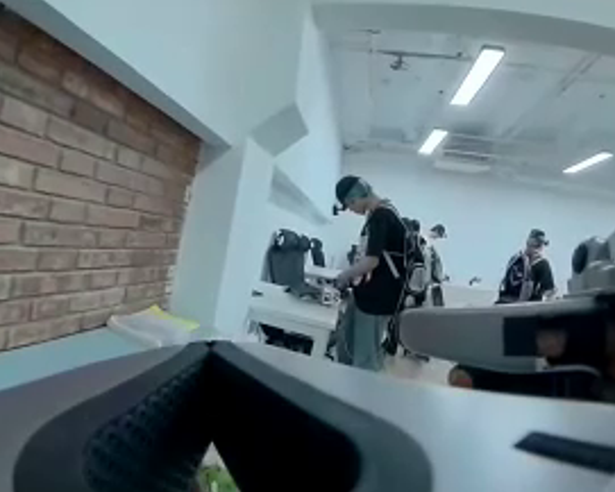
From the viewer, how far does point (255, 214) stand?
4.812 feet

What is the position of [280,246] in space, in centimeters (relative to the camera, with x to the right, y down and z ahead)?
(-20.6, 0.3, 270.3)

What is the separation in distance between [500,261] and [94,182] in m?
6.09

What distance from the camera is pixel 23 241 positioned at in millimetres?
547

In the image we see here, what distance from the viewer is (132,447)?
71mm

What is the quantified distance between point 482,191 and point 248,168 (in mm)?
5343

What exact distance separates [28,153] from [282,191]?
2.11 metres

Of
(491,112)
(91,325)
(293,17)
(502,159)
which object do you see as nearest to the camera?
(91,325)

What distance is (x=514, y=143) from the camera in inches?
208.81

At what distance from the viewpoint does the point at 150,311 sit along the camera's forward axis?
1093 millimetres

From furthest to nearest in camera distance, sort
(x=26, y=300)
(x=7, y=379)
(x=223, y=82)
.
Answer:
(x=223, y=82) → (x=26, y=300) → (x=7, y=379)

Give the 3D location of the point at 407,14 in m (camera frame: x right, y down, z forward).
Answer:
(0.491, -0.970, 1.321)

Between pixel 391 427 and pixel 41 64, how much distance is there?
770mm

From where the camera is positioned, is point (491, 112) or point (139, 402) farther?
point (491, 112)

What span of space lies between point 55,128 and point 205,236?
2.393 ft

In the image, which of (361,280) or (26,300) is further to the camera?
(361,280)

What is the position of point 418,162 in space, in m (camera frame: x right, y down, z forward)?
(1.867, -1.321, 5.686)

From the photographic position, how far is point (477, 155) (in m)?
5.41

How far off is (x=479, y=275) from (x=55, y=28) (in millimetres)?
6185

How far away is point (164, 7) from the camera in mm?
628

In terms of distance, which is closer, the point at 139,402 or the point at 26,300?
the point at 139,402

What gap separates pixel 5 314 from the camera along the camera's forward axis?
0.54 m

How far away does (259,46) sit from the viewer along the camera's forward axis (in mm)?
1206
